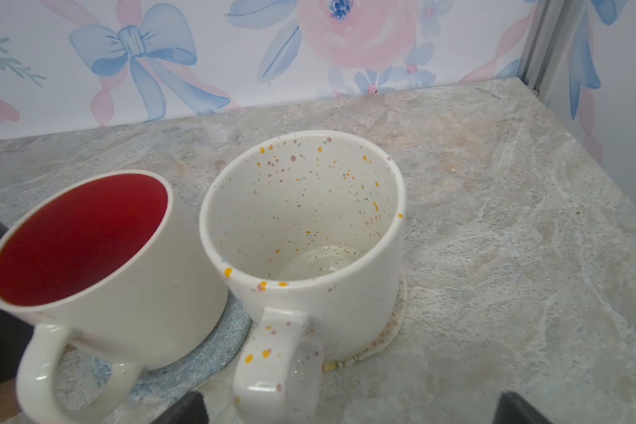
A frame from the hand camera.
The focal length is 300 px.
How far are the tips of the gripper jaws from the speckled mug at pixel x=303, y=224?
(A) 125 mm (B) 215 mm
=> A
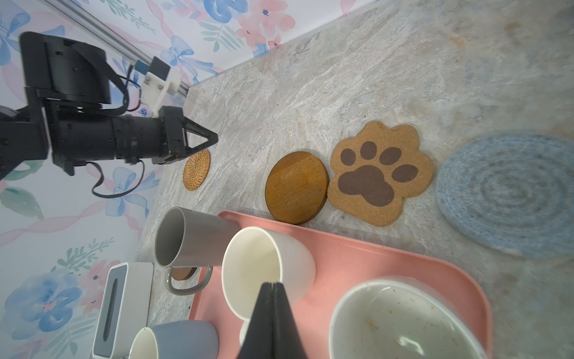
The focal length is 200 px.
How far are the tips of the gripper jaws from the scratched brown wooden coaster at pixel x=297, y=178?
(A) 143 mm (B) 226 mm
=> B
